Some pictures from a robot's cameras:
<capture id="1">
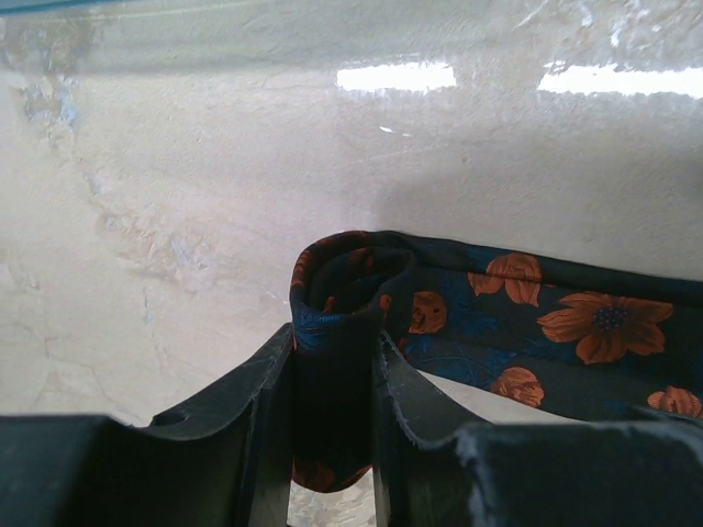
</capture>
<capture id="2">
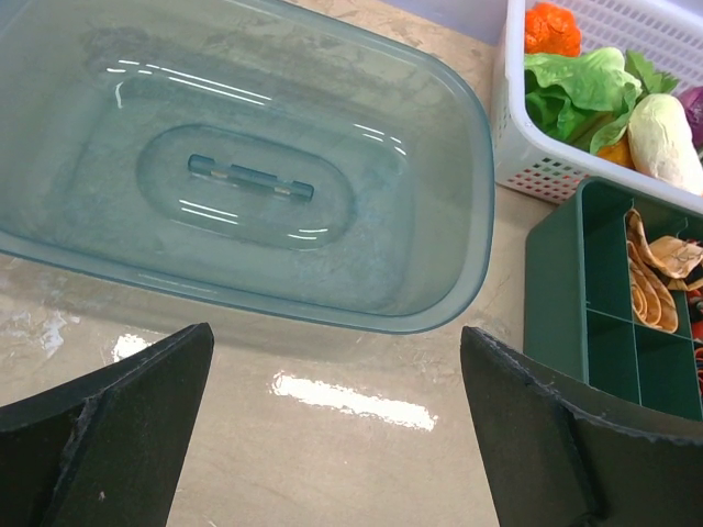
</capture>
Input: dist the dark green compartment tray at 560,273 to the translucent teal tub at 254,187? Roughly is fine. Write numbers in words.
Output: two hundred sixty-two millimetres
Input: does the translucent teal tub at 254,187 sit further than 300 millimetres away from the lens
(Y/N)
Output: Y
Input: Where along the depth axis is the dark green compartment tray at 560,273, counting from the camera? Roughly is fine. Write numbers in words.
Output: three hundred forty-one millimetres
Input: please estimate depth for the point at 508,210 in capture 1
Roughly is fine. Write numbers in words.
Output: one hundred eighty millimetres
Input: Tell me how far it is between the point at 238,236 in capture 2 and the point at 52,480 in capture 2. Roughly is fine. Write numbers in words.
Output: two hundred eighty-four millimetres
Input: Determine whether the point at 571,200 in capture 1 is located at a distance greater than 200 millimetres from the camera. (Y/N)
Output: N
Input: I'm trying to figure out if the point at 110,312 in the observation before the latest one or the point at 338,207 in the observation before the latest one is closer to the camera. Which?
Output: the point at 338,207 in the observation before the latest one
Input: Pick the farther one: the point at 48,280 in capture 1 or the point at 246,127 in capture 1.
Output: the point at 48,280 in capture 1
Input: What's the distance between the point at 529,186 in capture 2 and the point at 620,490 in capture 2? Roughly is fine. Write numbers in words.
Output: three hundred ninety-eight millimetres
